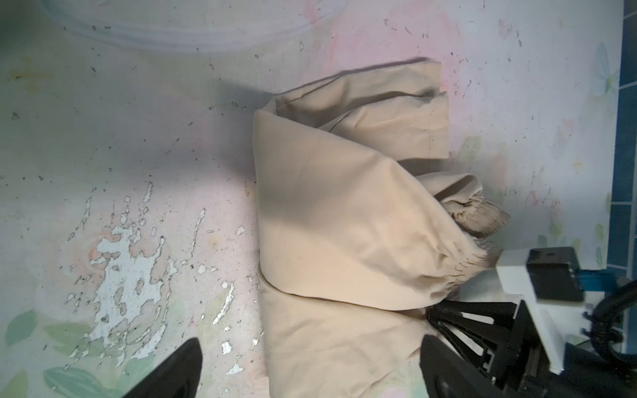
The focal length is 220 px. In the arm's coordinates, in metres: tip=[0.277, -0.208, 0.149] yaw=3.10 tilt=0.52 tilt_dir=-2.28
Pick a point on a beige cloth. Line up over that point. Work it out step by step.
Beige cloth: at (368, 252)
Where the gripper would land: (267, 273)
Offset right in the picture ≈ 0.082 m
Offset up in the picture ≈ 0.015 m
Picture right, in the arm's axes = (cos(yaw), sin(yaw)) = (cos(3.10), sin(3.10)) = (-0.999, 0.042)
Picture up, in the arm's axes = (-sin(yaw), cos(yaw)) = (-0.042, -0.999)
Move = offset right × picture right + offset up × picture up = 0.082 × (-0.999, 0.042) + 0.015 × (-0.042, -0.999) = (-0.083, -0.012) m
Target = tip + move = (0.277, -0.208) + (-0.083, -0.012) = (0.194, -0.220) m
Length of the move = √((-0.083)² + (-0.012)²) = 0.084 m
Already lined up (within 0.02 m)? 0.084 ≥ 0.02, so no
